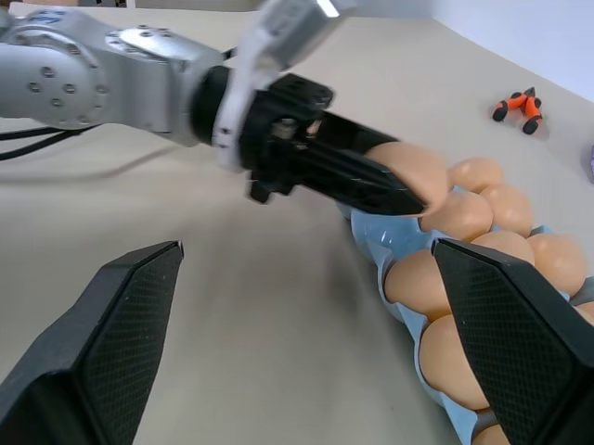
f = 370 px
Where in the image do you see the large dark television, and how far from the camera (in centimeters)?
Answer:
I don't see any large dark television in this image.
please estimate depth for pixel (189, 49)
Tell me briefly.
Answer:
About 20.6 cm.
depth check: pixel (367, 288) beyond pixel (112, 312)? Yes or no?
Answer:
Yes
